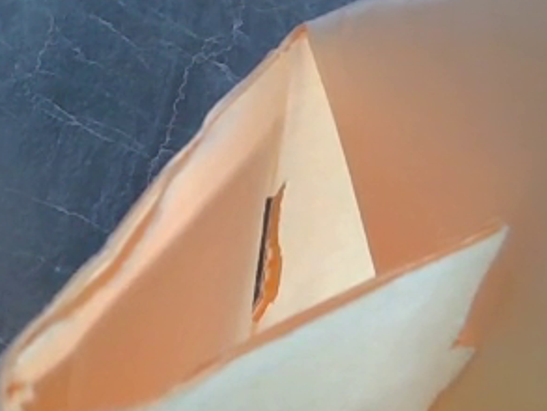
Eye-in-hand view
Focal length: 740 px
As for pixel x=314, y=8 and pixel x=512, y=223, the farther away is pixel x=314, y=8.
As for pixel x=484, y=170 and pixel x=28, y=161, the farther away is pixel x=28, y=161.
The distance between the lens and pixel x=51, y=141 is 5.5 inches.
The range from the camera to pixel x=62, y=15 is 5.9 inches.
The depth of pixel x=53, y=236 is 5.3 inches.
